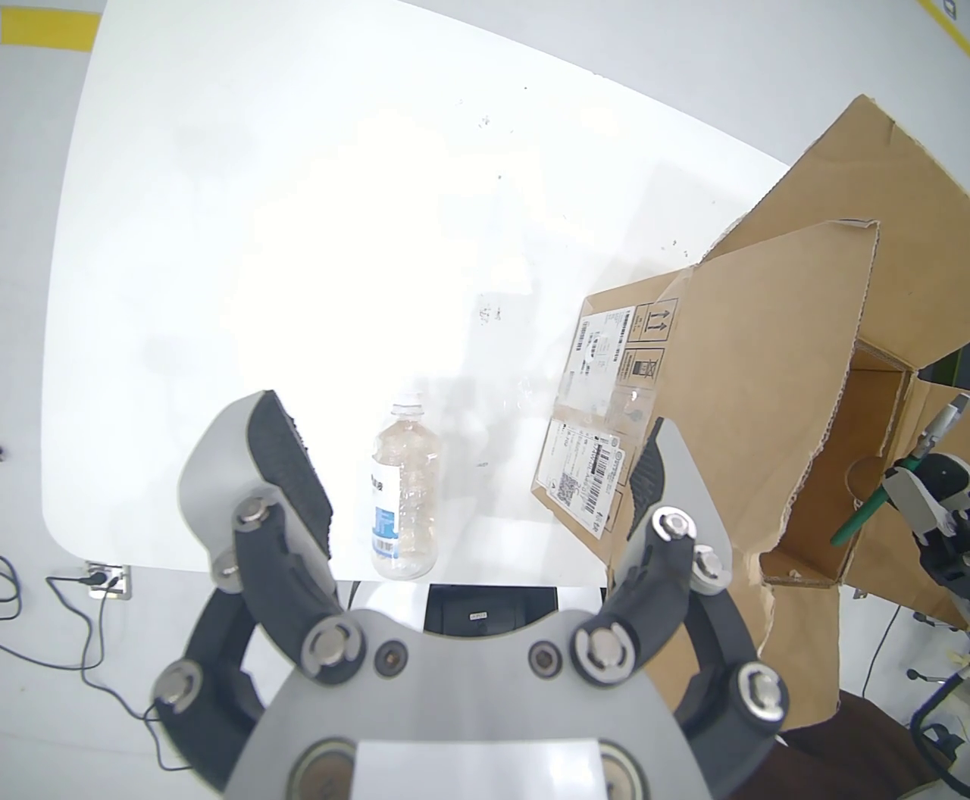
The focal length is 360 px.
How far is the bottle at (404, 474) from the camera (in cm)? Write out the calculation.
Physical size ≈ 18.3 cm
Endpoints: (402, 579), (406, 393)
Size in the image = √((406 − 402)² + (579 − 393)²) = 186 px
Distance = focal length × physical size ÷ size in the image = 360 × 18.3 ÷ 186 = 35.4 cm
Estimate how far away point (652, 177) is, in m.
0.411
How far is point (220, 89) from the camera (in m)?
0.302
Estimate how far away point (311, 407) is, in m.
0.360
